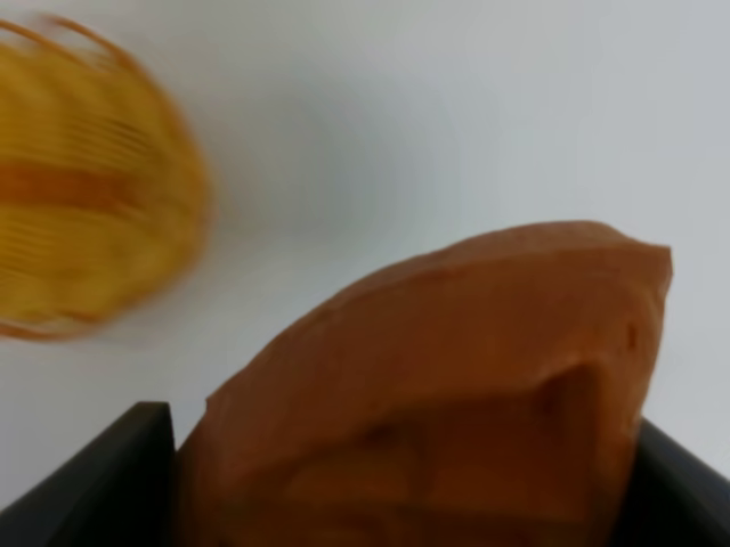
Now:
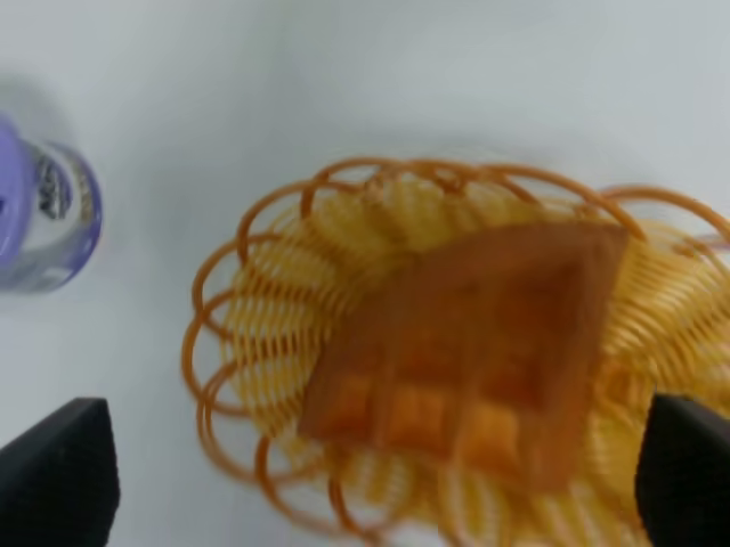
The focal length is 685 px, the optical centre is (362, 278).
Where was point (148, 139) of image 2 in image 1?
out of view
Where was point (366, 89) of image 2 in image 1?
out of view
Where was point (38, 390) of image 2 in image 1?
out of view
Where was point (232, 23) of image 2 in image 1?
out of view
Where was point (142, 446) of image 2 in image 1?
out of view
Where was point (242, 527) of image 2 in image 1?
out of view
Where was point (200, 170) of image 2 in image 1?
out of view
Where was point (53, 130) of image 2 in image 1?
out of view
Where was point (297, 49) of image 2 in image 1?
out of view
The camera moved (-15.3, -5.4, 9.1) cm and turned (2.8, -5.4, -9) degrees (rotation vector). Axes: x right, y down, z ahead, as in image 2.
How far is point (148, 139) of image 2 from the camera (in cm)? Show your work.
Same point in image 1: out of view, so can't triangulate
Estimated depth ≈ 29.8 cm
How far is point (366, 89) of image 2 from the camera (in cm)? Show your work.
Same point in image 1: out of view, so can't triangulate
Estimated depth ≈ 27.0 cm
